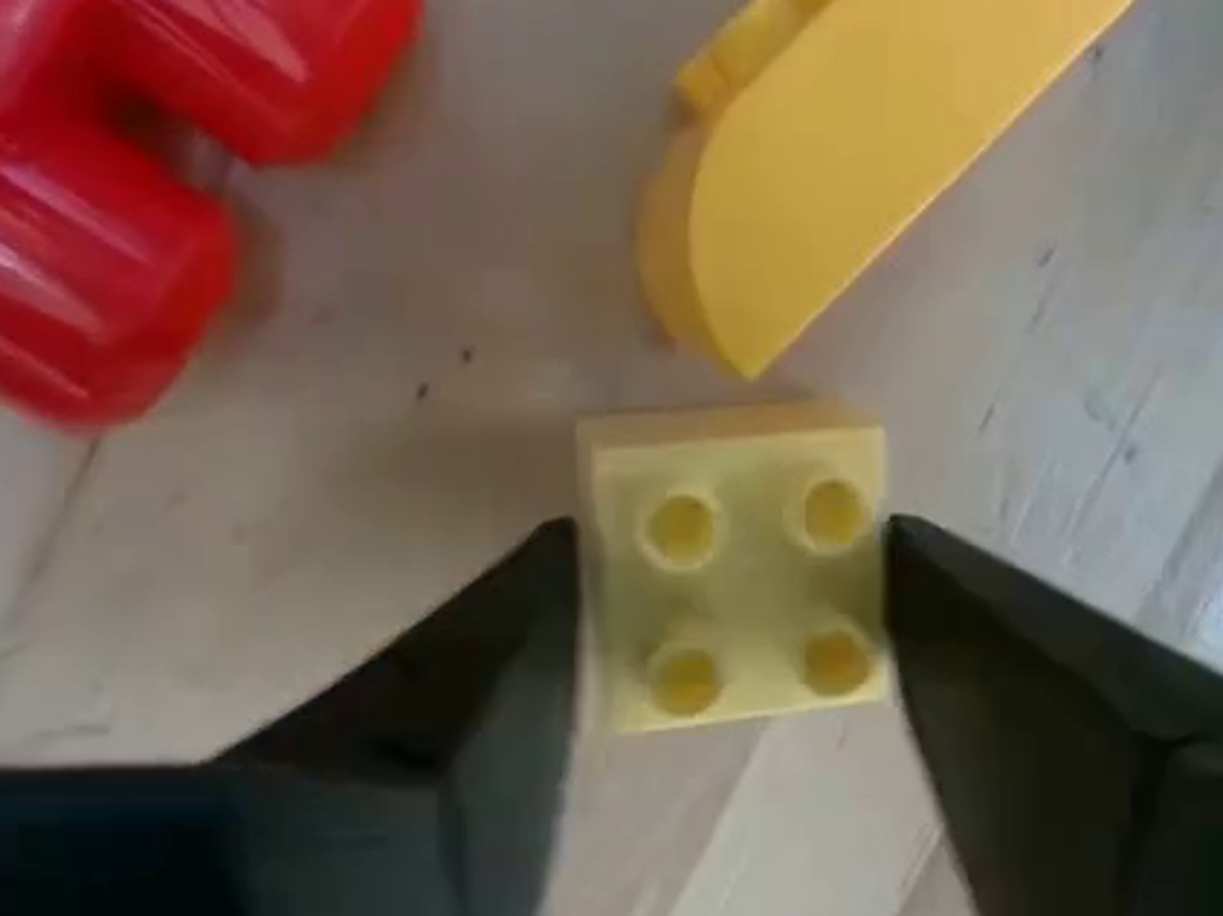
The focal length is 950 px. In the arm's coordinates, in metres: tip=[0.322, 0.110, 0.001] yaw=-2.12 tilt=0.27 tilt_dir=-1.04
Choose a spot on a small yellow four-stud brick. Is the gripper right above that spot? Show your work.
Small yellow four-stud brick: at (725, 592)
Where the gripper would land: (756, 572)
Error right in the image ≈ -0.005 m
Error up in the image ≈ 0.000 m
Image right, in the arm's axes = (cos(yaw), sin(yaw)) = (cos(-2.12), sin(-2.12)) = (-0.522, -0.853)
Image up, in the arm's axes = (-sin(yaw), cos(yaw)) = (0.853, -0.522)
Move = error right × image right + error up × image up = -0.005 × (-0.522, -0.853) + 0.000 × (0.853, -0.522) = (0.003, 0.004) m
New position = tip + move = (0.322, 0.110) + (0.003, 0.004) = (0.325, 0.114) m
Distance to move = √(0.003² + 0.004²) = 0.005 m
Lined up (within 0.02 m)? 0.005 < 0.02, so yes
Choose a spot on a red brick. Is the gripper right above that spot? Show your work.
Red brick: at (30, 157)
Where the gripper would land: (756, 572)
Error right in the image ≈ -0.066 m
Error up in the image ≈ 0.043 m
Image right, in the arm's axes = (cos(yaw), sin(yaw)) = (cos(-2.12), sin(-2.12)) = (-0.522, -0.853)
Image up, in the arm's axes = (-sin(yaw), cos(yaw)) = (0.853, -0.522)
Move = error right × image right + error up × image up = -0.066 × (-0.522, -0.853) + 0.043 × (0.853, -0.522) = (0.071, 0.034) m
New position = tip + move = (0.322, 0.110) + (0.071, 0.034) = (0.393, 0.144) m
Distance to move = √(0.071² + 0.034²) = 0.079 m
Lined up (within 0.02 m)? 0.079 ≥ 0.02, so no
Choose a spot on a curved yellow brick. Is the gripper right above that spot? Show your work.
Curved yellow brick: at (899, 100)
Where the gripper would land: (756, 572)
Error right in the image ≈ 0.007 m
Error up in the image ≈ 0.049 m
Image right, in the arm's axes = (cos(yaw), sin(yaw)) = (cos(-2.12), sin(-2.12)) = (-0.522, -0.853)
Image up, in the arm's axes = (-sin(yaw), cos(yaw)) = (0.853, -0.522)
Move = error right × image right + error up × image up = 0.007 × (-0.522, -0.853) + 0.049 × (0.853, -0.522) = (0.038, -0.032) m
New position = tip + move = (0.322, 0.110) + (0.038, -0.032) = (0.360, 0.078) m
Distance to move = √(0.038² + (-0.032)²) = 0.050 m
Lined up (within 0.02 m)? 0.050 ≥ 0.02, so no
